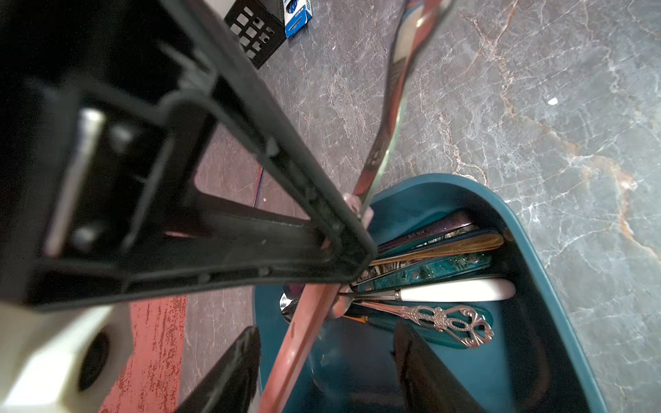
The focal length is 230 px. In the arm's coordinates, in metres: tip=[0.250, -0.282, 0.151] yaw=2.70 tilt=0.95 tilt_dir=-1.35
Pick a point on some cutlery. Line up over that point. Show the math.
Cutlery: pixel (454, 290)
Where the gripper would land: (328, 336)
Error right in the image ≈ 0.022 m
Error up in the image ≈ 0.008 m
Image right, in the arm's axes = (cos(yaw), sin(yaw)) = (cos(2.70), sin(2.70)) = (-0.904, 0.427)
Image up, in the arm's axes = (-sin(yaw), cos(yaw)) = (-0.427, -0.904)
Move = error right × image right + error up × image up = 0.022 × (-0.904, 0.427) + 0.008 × (-0.427, -0.904) = (-0.023, 0.002) m
Goal = tip + move = (0.250, -0.282) + (-0.023, 0.002) = (0.227, -0.280) m
Distance to move = √((-0.023)² + 0.002²) = 0.023 m
Already lined up (within 0.02 m)? 0.023 ≥ 0.02, so no
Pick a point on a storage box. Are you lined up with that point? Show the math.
Storage box: pixel (422, 200)
Where the gripper would land: (328, 336)
Error right in the image ≈ 0.009 m
Error up in the image ≈ 0.073 m
Image right, in the arm's axes = (cos(yaw), sin(yaw)) = (cos(2.70), sin(2.70)) = (-0.904, 0.427)
Image up, in the arm's axes = (-sin(yaw), cos(yaw)) = (-0.427, -0.904)
Move = error right × image right + error up × image up = 0.009 × (-0.904, 0.427) + 0.073 × (-0.427, -0.904) = (-0.039, -0.062) m
Goal = tip + move = (0.250, -0.282) + (-0.039, -0.062) = (0.211, -0.344) m
Distance to move = √((-0.039)² + (-0.062)²) = 0.073 m
Lined up (within 0.02 m)? 0.073 ≥ 0.02, so no
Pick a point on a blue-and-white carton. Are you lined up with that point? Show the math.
Blue-and-white carton: pixel (298, 16)
Where the gripper would land: (328, 336)
Error right in the image ≈ -0.155 m
Error up in the image ≈ 0.380 m
Image right, in the arm's axes = (cos(yaw), sin(yaw)) = (cos(2.70), sin(2.70)) = (-0.904, 0.427)
Image up, in the arm's axes = (-sin(yaw), cos(yaw)) = (-0.427, -0.904)
Move = error right × image right + error up × image up = -0.155 × (-0.904, 0.427) + 0.380 × (-0.427, -0.904) = (-0.022, -0.410) m
Goal = tip + move = (0.250, -0.282) + (-0.022, -0.410) = (0.228, -0.692) m
Distance to move = √((-0.022)² + (-0.410)²) = 0.411 m
Lined up (within 0.02 m)? 0.411 ≥ 0.02, so no
